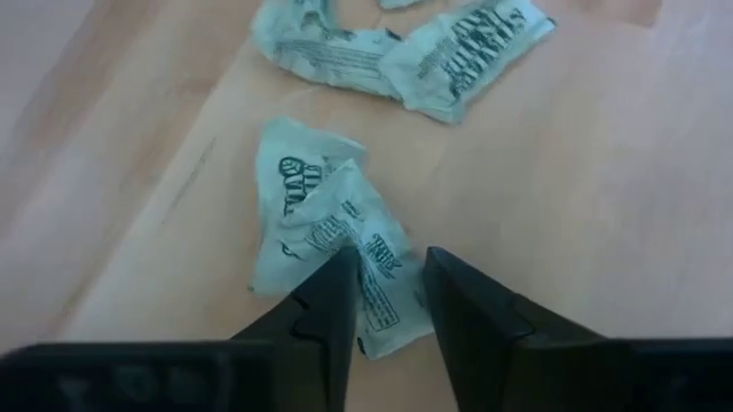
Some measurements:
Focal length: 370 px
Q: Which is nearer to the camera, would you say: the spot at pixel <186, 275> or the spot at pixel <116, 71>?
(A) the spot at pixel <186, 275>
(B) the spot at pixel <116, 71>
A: (A)
